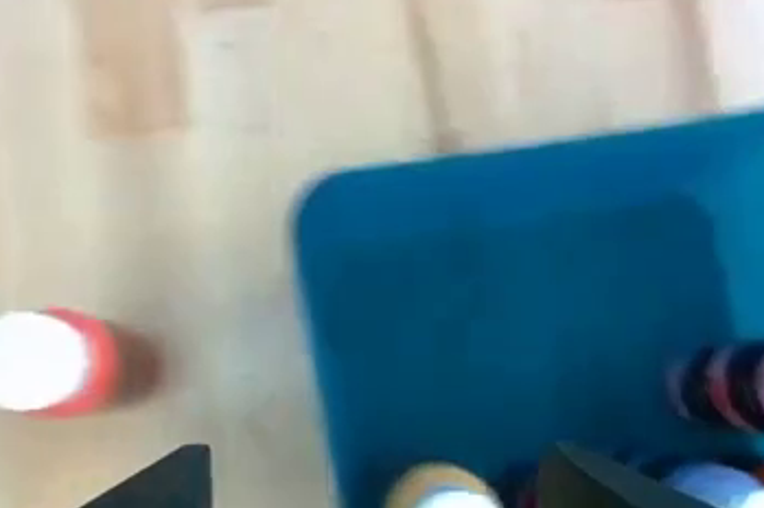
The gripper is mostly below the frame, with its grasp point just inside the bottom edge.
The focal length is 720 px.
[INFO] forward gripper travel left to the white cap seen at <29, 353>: 8.5 cm
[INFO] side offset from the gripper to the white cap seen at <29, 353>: 9.1 cm to the left
